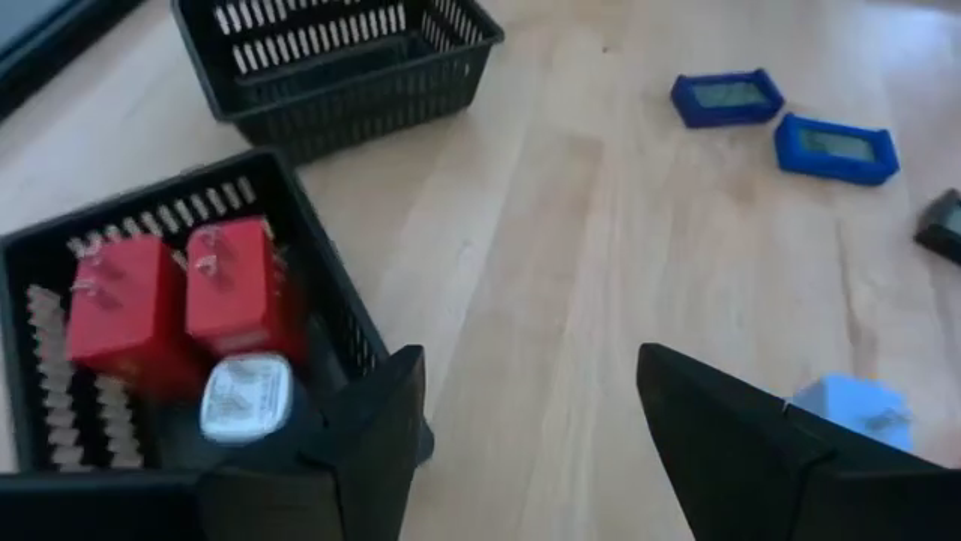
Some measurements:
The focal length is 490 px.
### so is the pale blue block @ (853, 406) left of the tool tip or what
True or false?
false

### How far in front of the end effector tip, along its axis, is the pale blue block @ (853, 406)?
The forward distance from the fingertips along the approach axis to the pale blue block @ (853, 406) is 4.3 cm.

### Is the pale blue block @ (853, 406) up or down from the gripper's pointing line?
In the gripper's frame, pointing straight at the pale blue block @ (853, 406) requires the gripper to move down.

